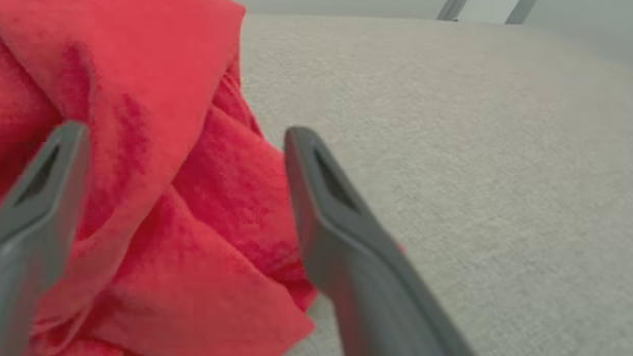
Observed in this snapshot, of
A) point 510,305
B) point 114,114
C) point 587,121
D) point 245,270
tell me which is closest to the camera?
point 114,114

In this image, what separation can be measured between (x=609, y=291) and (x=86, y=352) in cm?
25.8

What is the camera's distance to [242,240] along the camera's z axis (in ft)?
0.488

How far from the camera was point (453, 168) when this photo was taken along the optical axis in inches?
13.13

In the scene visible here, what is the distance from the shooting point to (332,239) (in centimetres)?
8.2

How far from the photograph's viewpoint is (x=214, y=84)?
0.135 metres

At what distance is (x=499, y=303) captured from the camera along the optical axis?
0.256 m

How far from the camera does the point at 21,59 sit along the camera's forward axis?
11.9 cm

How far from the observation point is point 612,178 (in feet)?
1.323

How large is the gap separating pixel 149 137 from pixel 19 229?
4.7 centimetres

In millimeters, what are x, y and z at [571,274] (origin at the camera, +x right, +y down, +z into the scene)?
(124, 47, 293)

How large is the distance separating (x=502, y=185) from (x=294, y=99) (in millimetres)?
134

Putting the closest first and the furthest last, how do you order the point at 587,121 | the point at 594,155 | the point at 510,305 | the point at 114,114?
1. the point at 114,114
2. the point at 510,305
3. the point at 594,155
4. the point at 587,121

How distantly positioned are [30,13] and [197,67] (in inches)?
1.88

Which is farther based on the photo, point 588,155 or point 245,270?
point 588,155

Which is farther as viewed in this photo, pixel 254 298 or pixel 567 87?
pixel 567 87

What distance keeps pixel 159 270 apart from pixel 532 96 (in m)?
0.437

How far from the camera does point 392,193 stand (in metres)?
0.290

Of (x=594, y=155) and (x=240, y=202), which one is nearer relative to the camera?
(x=240, y=202)

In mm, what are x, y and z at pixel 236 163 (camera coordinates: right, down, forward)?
(-23, -4, 145)

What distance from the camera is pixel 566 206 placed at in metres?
0.346

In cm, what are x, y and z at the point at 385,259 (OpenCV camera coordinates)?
(0.9, 1.2, 7.9)
